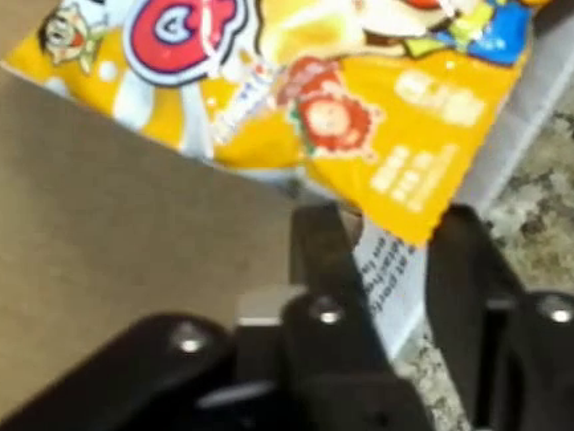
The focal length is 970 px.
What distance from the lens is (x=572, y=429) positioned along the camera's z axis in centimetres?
10.9

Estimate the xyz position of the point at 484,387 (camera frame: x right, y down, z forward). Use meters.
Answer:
(0.029, 0.025, 0.146)

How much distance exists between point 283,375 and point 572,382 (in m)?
0.034

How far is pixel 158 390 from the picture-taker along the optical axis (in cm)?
10.9

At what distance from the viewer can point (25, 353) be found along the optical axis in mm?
250

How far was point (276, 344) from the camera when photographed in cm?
12.9

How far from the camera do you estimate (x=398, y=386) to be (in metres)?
0.105

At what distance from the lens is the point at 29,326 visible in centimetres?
24.7

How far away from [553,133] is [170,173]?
0.105 metres

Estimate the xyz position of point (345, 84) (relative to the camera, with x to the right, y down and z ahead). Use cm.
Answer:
(1.0, -2.3, 17.1)

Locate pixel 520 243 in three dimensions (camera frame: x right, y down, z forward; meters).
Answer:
(0.065, 0.008, 0.280)

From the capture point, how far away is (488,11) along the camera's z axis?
0.185m

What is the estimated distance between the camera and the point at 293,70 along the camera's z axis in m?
0.172

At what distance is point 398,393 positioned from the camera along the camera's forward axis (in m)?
0.103

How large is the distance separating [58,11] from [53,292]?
0.083 meters

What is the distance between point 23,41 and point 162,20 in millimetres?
50
